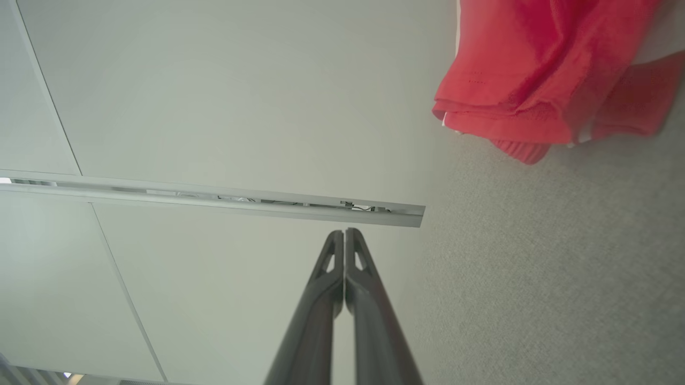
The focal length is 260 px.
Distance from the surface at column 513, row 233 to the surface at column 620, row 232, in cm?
About 7.6 centimetres apart.
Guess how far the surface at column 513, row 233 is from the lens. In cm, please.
The surface at column 513, row 233 sits about 20.3 centimetres away.
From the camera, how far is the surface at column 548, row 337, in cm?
About 16.3 centimetres.
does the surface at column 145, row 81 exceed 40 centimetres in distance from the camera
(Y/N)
Y
